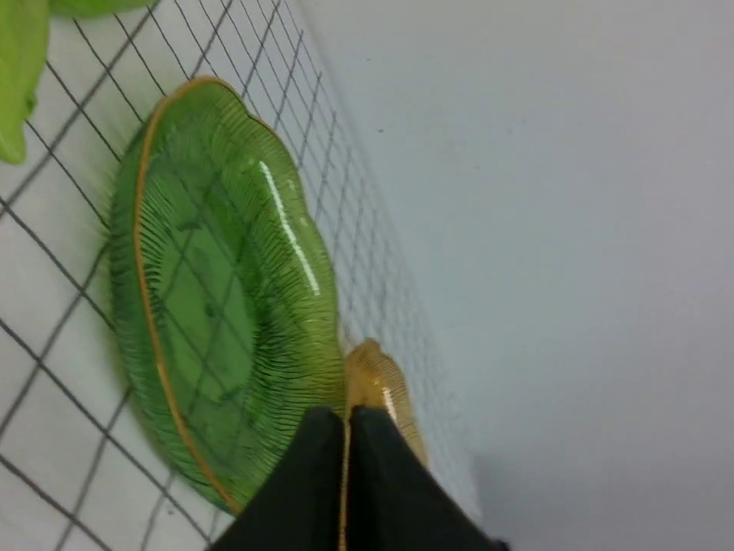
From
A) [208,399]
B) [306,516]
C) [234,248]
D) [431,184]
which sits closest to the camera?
[306,516]

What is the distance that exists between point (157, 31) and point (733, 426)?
1055mm

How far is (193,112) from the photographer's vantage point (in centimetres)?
37.6

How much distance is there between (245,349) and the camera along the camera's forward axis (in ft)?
1.397

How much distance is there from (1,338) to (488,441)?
3.448ft

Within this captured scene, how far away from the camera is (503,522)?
1370mm

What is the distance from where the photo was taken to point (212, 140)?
41.1 cm

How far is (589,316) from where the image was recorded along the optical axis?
99.1 cm

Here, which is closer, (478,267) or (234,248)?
(234,248)

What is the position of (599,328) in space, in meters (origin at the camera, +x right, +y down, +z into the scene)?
(0.331, 0.076, 1.005)

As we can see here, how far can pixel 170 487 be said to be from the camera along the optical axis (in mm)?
324

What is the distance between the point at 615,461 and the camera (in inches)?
47.31

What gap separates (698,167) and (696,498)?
0.690 metres

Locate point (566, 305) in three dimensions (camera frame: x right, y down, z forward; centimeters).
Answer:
(27.9, 4.3, 98.3)

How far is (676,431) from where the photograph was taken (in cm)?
113.0

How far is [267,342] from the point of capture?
0.457 m

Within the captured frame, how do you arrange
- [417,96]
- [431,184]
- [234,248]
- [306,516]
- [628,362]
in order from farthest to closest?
[628,362]
[431,184]
[417,96]
[234,248]
[306,516]

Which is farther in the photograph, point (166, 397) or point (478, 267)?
point (478, 267)

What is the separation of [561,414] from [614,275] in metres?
0.300

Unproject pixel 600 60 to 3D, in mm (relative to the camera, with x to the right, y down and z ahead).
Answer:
(248, -229, 755)

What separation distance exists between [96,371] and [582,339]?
0.849 metres

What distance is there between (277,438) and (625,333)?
711 millimetres

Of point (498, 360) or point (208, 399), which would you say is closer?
point (208, 399)
